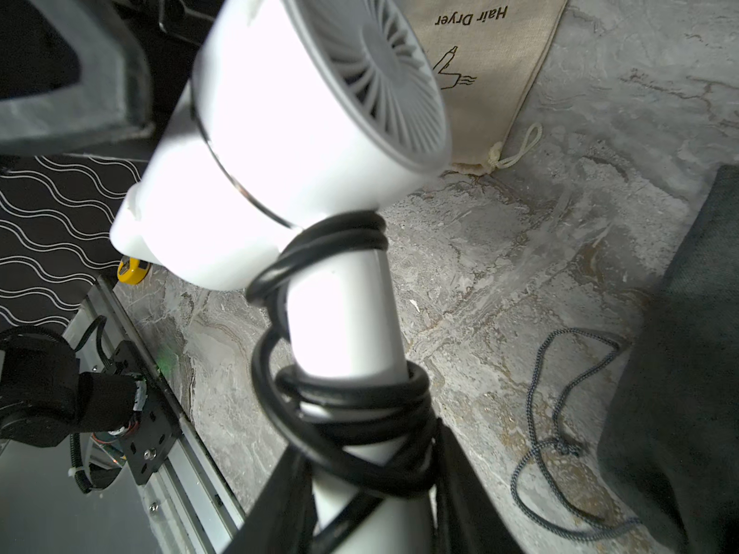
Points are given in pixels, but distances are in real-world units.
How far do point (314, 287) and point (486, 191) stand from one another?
10.50 inches

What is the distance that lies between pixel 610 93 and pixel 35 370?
60.4 centimetres

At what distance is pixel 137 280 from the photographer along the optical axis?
52.3cm

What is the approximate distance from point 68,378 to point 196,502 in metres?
0.19

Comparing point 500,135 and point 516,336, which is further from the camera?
point 500,135

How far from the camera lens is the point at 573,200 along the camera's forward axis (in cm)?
25.3

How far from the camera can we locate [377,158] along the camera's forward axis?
0.06 meters

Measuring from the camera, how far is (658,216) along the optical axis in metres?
0.22

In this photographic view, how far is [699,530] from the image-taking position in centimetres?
13.1

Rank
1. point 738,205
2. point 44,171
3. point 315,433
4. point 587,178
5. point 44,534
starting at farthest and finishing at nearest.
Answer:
point 44,171 → point 44,534 → point 587,178 → point 738,205 → point 315,433

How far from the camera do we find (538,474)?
20.9cm

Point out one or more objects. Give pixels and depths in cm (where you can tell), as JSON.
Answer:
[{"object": "beige pouch", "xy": [487, 62], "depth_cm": 32.8}, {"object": "loose drawstring", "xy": [559, 407], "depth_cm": 21.3}, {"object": "corded handle", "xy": [344, 311]}]

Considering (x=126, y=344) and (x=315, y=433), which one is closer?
(x=315, y=433)

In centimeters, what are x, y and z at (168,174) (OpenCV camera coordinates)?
(-5.0, -2.4, 7.9)

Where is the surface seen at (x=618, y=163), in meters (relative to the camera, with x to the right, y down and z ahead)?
(0.205, -0.087, 0.245)

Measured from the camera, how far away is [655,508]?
148 millimetres

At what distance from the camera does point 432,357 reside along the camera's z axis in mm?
266

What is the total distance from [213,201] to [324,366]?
4.5 cm
